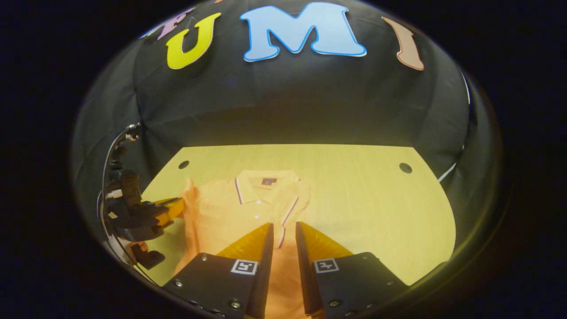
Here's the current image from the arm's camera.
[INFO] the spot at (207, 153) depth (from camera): 21 inches.
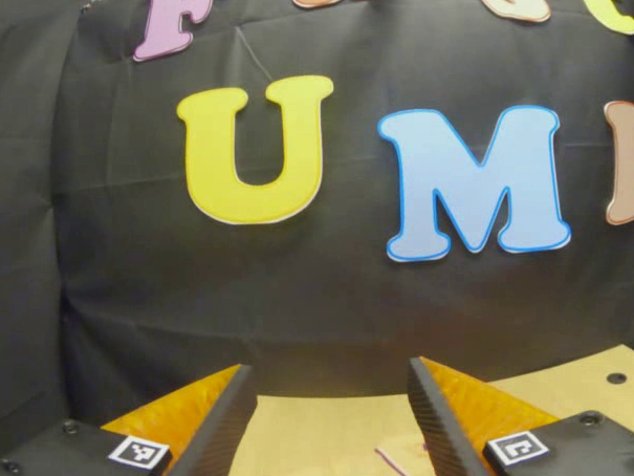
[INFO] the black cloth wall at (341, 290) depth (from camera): 28 inches.
